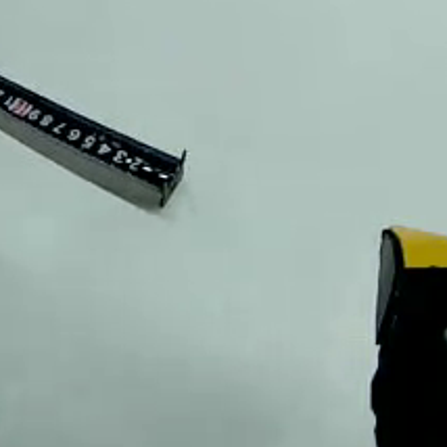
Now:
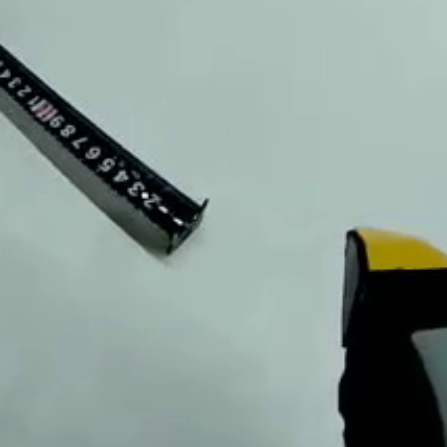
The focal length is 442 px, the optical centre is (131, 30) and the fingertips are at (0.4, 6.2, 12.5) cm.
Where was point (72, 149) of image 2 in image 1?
[54, 135]
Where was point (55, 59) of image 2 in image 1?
[18, 63]
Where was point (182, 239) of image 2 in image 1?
[171, 190]
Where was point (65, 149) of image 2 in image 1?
[48, 136]
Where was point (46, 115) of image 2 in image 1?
[24, 111]
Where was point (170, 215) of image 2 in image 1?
[155, 173]
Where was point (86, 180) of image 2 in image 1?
[71, 158]
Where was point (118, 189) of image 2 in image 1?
[104, 159]
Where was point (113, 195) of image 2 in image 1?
[101, 165]
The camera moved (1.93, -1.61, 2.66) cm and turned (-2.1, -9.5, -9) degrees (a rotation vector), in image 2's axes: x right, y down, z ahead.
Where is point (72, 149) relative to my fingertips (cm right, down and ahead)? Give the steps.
In image 1: (54, 135)
Lens distortion: small
Corrected for the turn = (54, 135) rotated by (2.1, 9.5, 9) degrees = (114, 109)
Parallax in x = 114 - 72 = 42 px
Pixels from centre = 114 - 131 = -17 px
Depth = (focal length × move right - pixels from centre × move ahead) / parallax = (442 × 1.93 - (-17) × 2.66) / 42 = (853.06 - (-45.22)) / 42 = 898.28 / 42 = 21.4 cm
Right of the camera ≈ -3.0 cm
Down from the camera ≈ 5.9 cm
Offset = (right, down, depth) - fingertips = (-3.0, 5.9, 21.4) - (0.4, 6.2, 12.5) = (-3.4, -0.3, 8.9) cm
Between the fingers? no
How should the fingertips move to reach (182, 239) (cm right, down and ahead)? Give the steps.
In image 1: (171, 190)
Lens distortion: too large to triangulate
Depth ≈ 18.7 cm
Right of the camera ≈ 2.4 cm
Down from the camera ≈ 9.6 cm
Offset = (right, down, depth) - fingertips = (2.4, 9.6, 18.7) - (0.4, 6.2, 12.5) = (2.0, 3.4, 6.2) cm
Between the fingers? no
